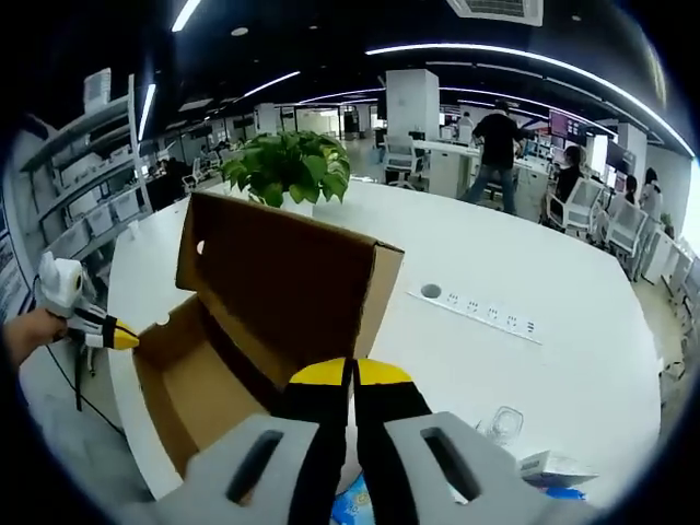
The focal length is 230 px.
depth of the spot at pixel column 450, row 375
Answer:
0.27 meters
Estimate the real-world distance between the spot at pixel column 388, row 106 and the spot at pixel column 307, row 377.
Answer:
5.93 meters
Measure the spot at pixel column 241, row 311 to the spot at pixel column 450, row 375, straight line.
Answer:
0.28 meters
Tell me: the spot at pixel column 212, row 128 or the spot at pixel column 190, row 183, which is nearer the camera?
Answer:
the spot at pixel column 190, row 183
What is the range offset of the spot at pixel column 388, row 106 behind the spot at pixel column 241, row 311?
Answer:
4.40 meters
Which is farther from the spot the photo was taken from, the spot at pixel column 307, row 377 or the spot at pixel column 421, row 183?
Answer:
the spot at pixel column 421, row 183
